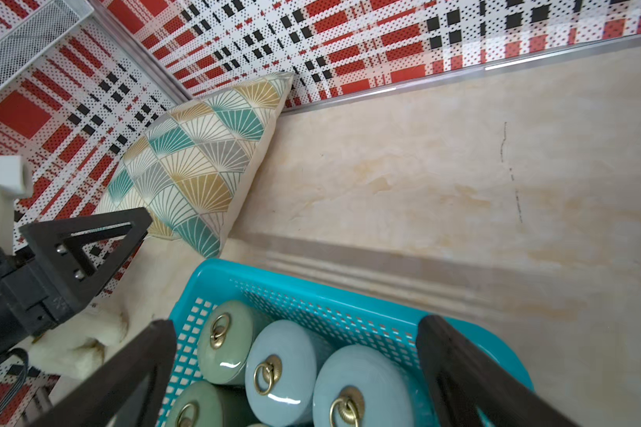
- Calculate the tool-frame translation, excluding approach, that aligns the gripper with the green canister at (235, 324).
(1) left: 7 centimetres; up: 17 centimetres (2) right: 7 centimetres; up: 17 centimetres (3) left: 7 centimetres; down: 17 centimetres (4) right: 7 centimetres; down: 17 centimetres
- 3
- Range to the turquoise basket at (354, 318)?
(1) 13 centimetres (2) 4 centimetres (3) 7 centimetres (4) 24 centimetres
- 4
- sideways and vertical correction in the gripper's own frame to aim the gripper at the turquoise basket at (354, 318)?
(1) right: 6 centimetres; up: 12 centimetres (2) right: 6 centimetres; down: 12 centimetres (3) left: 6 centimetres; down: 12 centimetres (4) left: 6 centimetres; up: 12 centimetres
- 2
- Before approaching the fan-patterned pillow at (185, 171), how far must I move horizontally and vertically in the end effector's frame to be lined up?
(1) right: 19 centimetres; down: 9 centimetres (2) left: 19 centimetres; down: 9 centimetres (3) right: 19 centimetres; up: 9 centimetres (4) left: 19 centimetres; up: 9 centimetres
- 2
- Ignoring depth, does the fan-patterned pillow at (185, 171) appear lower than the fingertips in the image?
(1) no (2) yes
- 1
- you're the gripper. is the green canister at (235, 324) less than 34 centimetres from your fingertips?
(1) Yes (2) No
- 1
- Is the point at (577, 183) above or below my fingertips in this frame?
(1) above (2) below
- 1
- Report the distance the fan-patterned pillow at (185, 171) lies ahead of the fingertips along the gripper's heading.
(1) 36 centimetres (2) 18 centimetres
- 1
